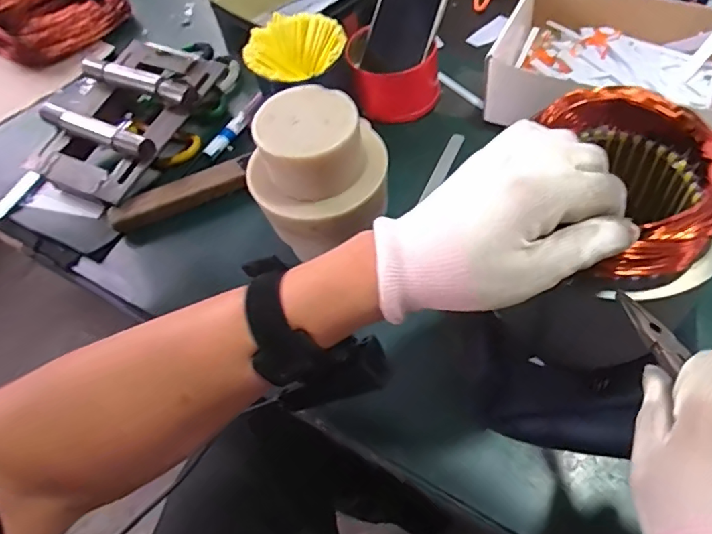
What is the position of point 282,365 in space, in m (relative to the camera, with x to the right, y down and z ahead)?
(-0.039, 0.055, 0.295)

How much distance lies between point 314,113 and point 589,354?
27.9 centimetres

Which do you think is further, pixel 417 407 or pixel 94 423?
pixel 417 407

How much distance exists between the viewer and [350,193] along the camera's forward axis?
1.367 ft

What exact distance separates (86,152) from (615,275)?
1.869 feet

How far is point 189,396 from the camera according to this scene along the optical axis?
0.975 feet

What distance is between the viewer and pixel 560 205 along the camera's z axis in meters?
0.245

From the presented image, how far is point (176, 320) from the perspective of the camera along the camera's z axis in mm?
311

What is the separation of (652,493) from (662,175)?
23.0 centimetres

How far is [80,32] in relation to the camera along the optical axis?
770 mm

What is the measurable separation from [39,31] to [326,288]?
74.2 cm

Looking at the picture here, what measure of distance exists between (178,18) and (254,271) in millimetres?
641

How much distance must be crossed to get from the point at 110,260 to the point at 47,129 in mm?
174

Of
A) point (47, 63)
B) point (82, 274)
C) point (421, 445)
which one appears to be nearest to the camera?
point (421, 445)

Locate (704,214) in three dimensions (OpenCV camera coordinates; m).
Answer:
(0.195, -0.029, 0.262)

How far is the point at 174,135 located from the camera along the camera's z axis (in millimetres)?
603

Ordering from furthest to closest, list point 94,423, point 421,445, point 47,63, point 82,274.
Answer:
point 47,63 → point 82,274 → point 421,445 → point 94,423

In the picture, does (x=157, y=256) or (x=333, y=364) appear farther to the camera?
(x=157, y=256)

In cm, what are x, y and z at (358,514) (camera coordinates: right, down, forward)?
(0.7, 39.4, 82.0)

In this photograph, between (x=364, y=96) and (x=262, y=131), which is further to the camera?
(x=364, y=96)

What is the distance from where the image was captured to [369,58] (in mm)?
608

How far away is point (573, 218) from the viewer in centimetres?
25.1

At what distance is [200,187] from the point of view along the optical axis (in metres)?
0.564
